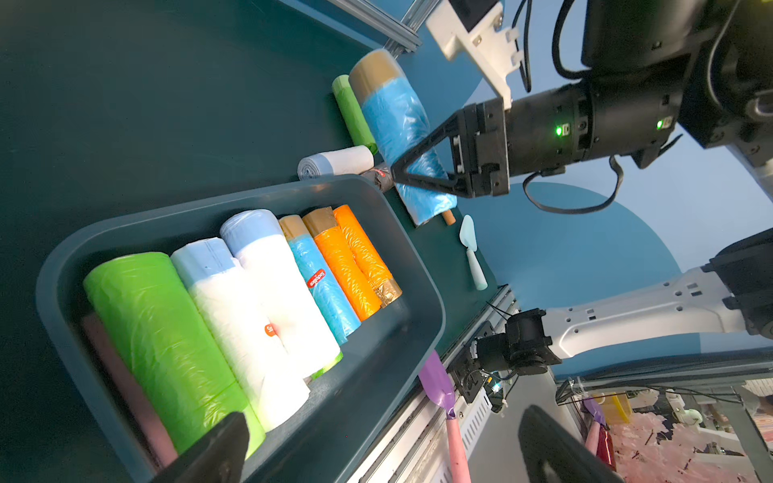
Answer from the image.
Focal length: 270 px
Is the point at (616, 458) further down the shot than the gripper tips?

Yes

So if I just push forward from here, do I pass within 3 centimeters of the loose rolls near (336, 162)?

No

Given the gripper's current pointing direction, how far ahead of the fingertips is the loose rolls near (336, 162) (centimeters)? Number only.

35.7

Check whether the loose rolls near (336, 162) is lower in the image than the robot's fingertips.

No

